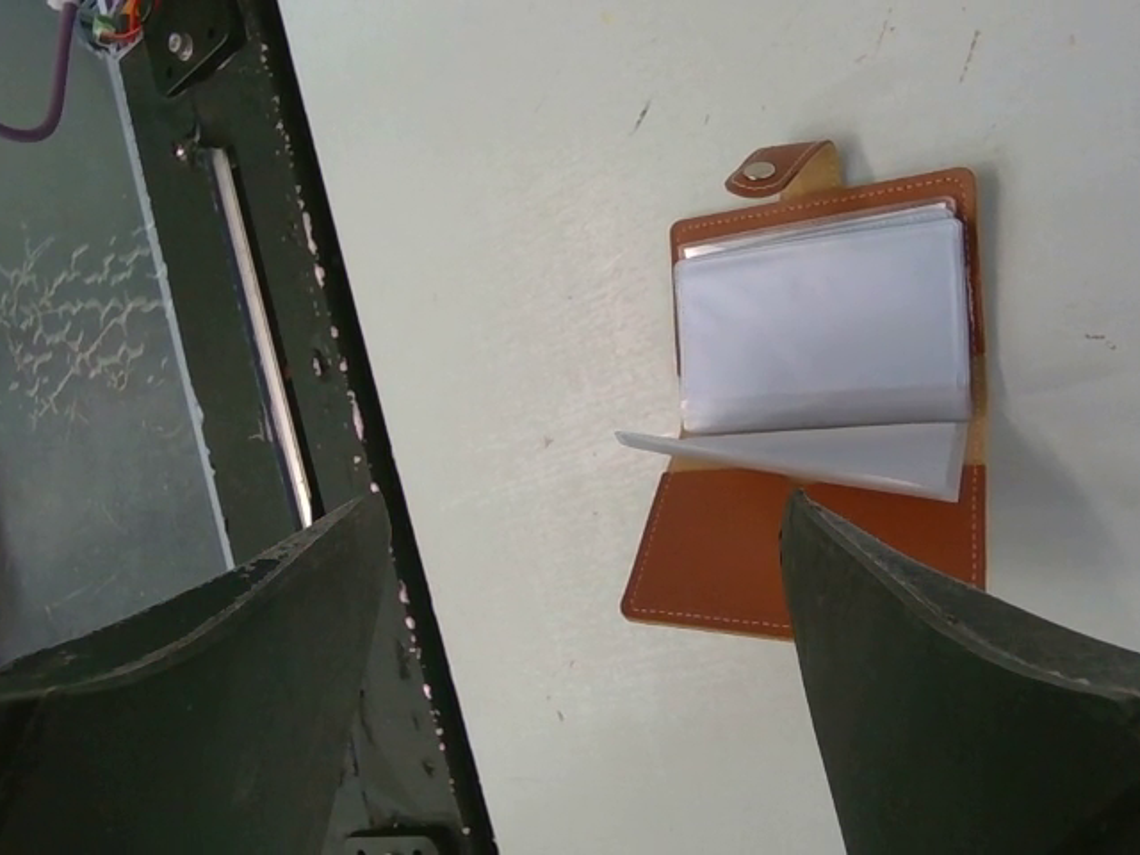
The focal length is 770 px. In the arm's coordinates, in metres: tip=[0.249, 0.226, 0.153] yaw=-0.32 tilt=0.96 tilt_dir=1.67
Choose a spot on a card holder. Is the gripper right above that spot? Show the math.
Card holder: pixel (706, 578)
Going straight down, the gripper lands at: (759, 464)
Offset right in the picture: about -0.010 m
Offset up in the picture: about -0.034 m
Picture right, in the arm's axes = (cos(yaw), sin(yaw)) = (cos(-0.32), sin(-0.32)) = (0.949, -0.315)
Picture up, in the arm's axes = (-sin(yaw), cos(yaw)) = (0.315, 0.949)
Move = offset right * picture right + offset up * picture up = -0.010 * (0.949, -0.315) + (-0.034) * (0.315, 0.949) = (-0.020, -0.029) m
Target = tip + move = (0.249, 0.226) + (-0.020, -0.029) = (0.229, 0.197) m
Length of the move = sqrt((-0.020)^2 + (-0.029)^2) = 0.035 m
Lined up (within 0.02 m)? 0.035 >= 0.02, so no
